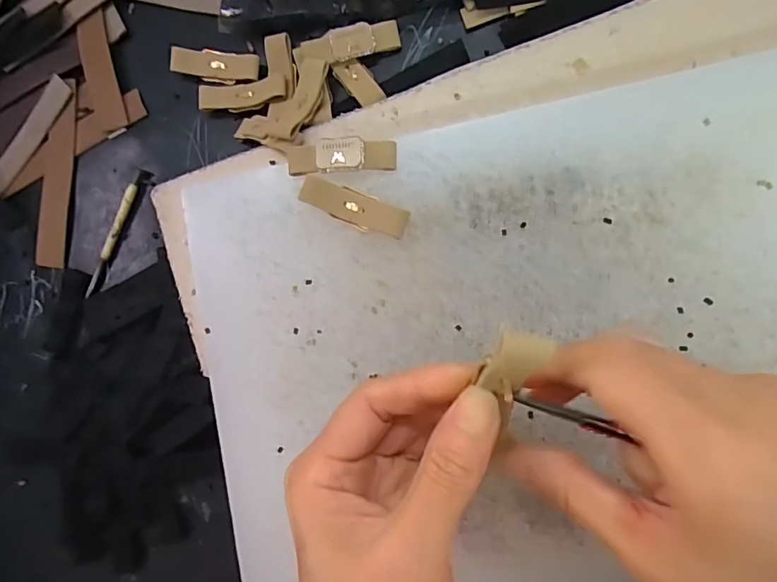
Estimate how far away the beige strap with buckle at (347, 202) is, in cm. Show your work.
Opposite edges: (301, 187), (405, 227)
Actual size across the line of sight ≈ 6.0 cm
Size in pixels = √((405 - 301)² + (227 - 187)²) = 111 px
Focal length ≈ 480 px
Depth = focal length × actual size / size in pixels = 480 × 6.0 / 111 = 25.9 cm
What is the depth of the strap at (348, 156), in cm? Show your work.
Opposite edges: (286, 159), (396, 152)
Actual size across the line of sight ≈ 5.9 cm
Size in pixels = √((396 - 286)² + (159 - 152)²) = 110 px
Depth = focal length × actual size / size in pixels = 480 × 5.9 / 110 = 25.7 cm
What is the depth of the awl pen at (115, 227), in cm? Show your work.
Opposite edges: (148, 171), (84, 297)
Actual size across the line of sight ≈ 9.6 cm
Size in pixels = √((148 - 84)² + (297 - 171)²) = 141 px
Depth = focal length × actual size / size in pixels = 480 × 9.6 / 141 = 32.7 cm
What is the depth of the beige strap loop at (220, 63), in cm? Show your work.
Opposite edges: (169, 61), (259, 71)
Actual size across the line of sight ≈ 5.9 cm
Size in pixels = √((259 - 169)² + (71 - 61)²) = 91 px
Depth = focal length × actual size / size in pixels = 480 × 5.9 / 91 = 31.1 cm
